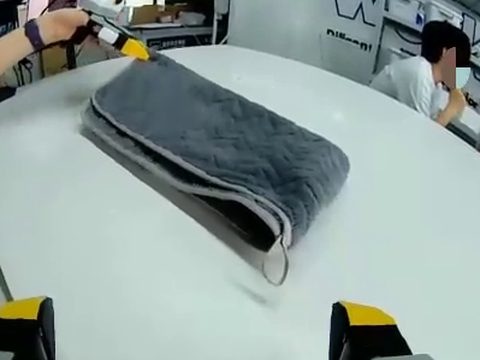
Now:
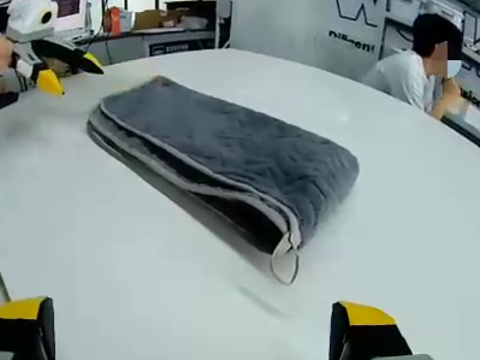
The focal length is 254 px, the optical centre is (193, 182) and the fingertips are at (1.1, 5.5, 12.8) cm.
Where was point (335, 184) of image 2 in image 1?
[327, 183]
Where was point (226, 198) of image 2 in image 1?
[220, 198]
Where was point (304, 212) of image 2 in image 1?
[297, 213]
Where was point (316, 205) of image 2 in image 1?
[309, 205]
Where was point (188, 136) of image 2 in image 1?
[181, 137]
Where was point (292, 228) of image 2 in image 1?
[285, 229]
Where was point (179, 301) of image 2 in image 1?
[175, 297]
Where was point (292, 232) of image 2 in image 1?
[285, 234]
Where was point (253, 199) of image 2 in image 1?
[247, 200]
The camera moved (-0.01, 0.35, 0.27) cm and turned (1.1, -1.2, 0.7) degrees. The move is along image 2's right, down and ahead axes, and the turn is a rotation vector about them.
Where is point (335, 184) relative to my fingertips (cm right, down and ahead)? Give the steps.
Match in image 1: (327, 183)
Lens distortion: too large to triangulate
Estimated depth ≈ 20.4 cm
Right of the camera ≈ 12.9 cm
Down from the camera ≈ 0.1 cm
From the fingertips = (right, down, depth) - fingertips = (12.9, 0.1, 20.4) - (1.1, 5.5, 12.8) = (11.8, -5.4, 7.6) cm
Between the fingers? no
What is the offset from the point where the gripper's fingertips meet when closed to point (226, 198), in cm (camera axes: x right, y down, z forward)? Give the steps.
Match in image 1: (220, 198)
Lens distortion: small
With the camera's turn undone = (220, 198) rotated by (-1.1, 1.2, -0.7) degrees = (226, 203)
Shift in y = 203 - 198 = 5 px, too small to triangulate
Estimated depth ≈ 19.9 cm
Right of the camera = (x - centre x) × depth / focal length = (226 - 193) × 19.9 / 254 = 2.6 cm
Down from the camera = (y - centre y) × depth / focal length = (198 - 182) × 19.9 / 254 = 1.3 cm
From the fingertips = (right, down, depth) - fingertips = (2.6, 1.3, 19.9) - (1.1, 5.5, 12.8) = (1.5, -4.2, 7.1) cm
Between the fingers? no
